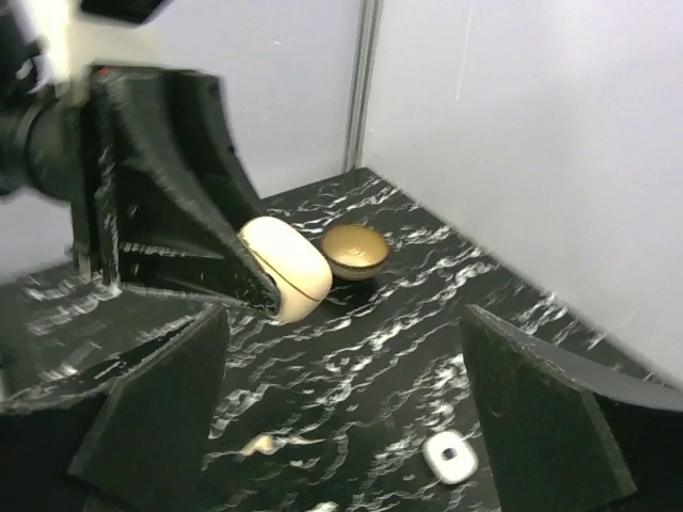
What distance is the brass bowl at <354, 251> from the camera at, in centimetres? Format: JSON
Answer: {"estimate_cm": 69.7}
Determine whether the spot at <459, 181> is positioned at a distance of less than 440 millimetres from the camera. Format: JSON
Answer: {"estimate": false}
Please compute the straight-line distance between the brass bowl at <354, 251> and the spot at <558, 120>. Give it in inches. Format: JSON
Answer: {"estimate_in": 14.2}
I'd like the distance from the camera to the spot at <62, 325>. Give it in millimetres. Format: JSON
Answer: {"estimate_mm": 565}
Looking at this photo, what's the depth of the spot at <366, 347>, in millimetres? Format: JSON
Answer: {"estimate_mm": 593}
